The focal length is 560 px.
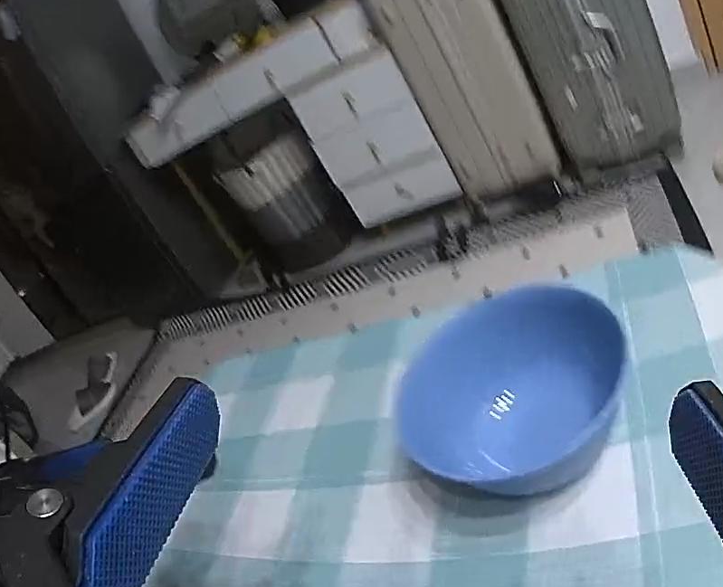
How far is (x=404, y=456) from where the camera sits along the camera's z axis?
480mm

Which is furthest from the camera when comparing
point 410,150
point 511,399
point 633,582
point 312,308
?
point 312,308

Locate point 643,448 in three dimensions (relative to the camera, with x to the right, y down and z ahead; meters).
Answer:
(0.199, 0.118, 0.355)

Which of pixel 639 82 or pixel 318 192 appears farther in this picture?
pixel 318 192

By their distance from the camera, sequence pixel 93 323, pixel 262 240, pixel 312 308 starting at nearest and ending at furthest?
pixel 312 308 → pixel 262 240 → pixel 93 323

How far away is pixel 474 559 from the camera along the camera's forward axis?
0.366 m

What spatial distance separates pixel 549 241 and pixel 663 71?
52.6cm

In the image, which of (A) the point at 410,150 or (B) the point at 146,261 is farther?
(B) the point at 146,261

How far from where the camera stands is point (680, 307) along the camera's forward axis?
1.398 feet

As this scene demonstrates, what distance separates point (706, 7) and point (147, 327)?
2465 mm

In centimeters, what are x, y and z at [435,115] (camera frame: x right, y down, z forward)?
(18.8, -46.2, 138.6)

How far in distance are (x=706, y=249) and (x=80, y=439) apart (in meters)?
2.052

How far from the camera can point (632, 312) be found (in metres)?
0.455

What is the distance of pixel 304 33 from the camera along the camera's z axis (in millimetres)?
1343

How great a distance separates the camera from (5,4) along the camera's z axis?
4.651 feet

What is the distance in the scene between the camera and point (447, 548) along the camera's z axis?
38.6 cm

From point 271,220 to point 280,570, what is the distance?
4.588ft

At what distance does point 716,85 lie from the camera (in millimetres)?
1430

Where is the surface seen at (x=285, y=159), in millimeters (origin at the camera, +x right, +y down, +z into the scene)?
(-241, -408, 1681)

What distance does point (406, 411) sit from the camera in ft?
1.294

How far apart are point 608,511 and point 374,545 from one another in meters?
0.187

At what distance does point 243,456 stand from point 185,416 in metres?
0.524
